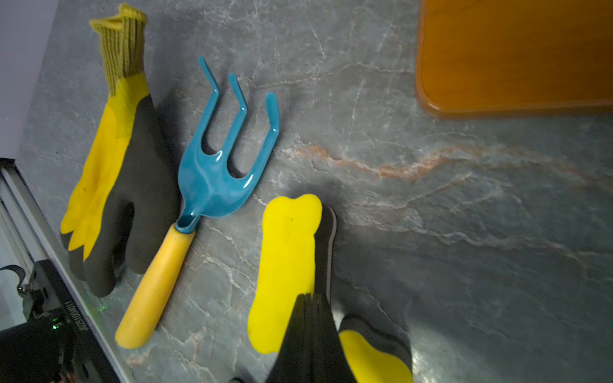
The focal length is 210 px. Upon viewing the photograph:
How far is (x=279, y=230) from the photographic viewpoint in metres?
0.113

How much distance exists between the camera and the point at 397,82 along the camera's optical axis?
0.118 metres

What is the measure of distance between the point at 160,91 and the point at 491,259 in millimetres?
265

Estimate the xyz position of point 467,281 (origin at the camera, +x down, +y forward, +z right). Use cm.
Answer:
(4.2, 10.2, 7.6)

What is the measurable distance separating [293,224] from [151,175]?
0.400ft

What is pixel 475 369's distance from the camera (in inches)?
3.93

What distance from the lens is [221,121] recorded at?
0.166 m

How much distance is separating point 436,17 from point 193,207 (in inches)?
7.21

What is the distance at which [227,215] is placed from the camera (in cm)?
16.1

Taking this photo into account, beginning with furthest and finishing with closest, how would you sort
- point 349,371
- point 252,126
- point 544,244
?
point 252,126, point 544,244, point 349,371

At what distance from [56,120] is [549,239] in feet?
1.565

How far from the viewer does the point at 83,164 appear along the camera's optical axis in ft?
0.805

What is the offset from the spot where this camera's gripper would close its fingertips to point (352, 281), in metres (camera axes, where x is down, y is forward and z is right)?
(0.000, 0.028, 0.025)

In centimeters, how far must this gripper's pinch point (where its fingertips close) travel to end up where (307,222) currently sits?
3.6

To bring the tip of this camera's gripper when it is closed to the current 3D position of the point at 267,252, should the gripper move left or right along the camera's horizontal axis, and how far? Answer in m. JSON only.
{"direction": "left", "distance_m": 0.022}

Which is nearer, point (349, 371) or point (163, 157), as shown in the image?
point (349, 371)

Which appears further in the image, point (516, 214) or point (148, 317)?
point (148, 317)

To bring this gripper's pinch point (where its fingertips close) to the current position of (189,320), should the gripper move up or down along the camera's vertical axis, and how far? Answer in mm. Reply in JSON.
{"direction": "down", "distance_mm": 49}

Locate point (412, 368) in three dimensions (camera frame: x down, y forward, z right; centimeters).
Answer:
(8.3, 10.5, 5.1)

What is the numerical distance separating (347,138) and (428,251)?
71 millimetres

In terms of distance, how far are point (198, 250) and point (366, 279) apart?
12.9cm

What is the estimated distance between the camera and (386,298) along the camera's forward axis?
0.380 feet

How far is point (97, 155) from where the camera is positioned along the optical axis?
0.196 m

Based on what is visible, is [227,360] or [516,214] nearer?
[516,214]

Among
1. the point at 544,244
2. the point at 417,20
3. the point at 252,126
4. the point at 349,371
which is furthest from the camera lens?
the point at 252,126

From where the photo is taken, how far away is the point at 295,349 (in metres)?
0.066

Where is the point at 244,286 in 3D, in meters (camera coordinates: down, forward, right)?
(0.066, 0.152, -0.045)
